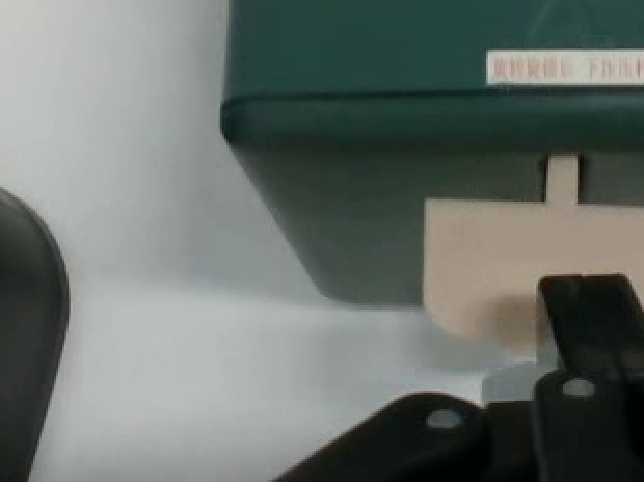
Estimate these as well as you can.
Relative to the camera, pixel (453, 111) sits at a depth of 21.8 cm.
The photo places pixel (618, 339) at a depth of 16.9 cm.
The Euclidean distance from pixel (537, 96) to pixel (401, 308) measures 16.2 cm.
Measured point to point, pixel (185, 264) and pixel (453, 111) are 18.7 cm apart.
